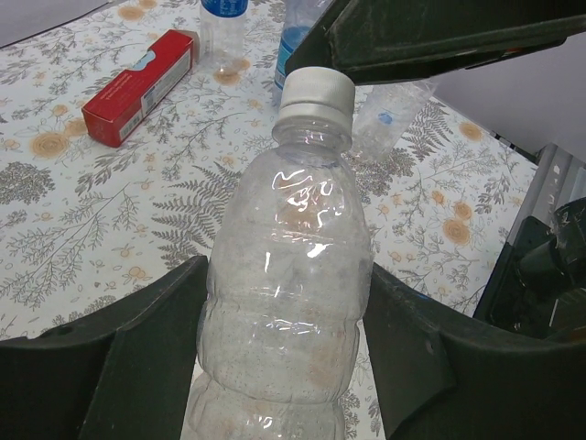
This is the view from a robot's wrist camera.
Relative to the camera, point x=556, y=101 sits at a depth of 57 centimetres.
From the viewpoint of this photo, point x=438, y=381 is 7 centimetres away.
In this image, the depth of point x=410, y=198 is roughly 50 centimetres.
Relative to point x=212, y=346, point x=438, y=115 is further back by 49 centimetres.
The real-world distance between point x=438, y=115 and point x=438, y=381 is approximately 62 centimetres.
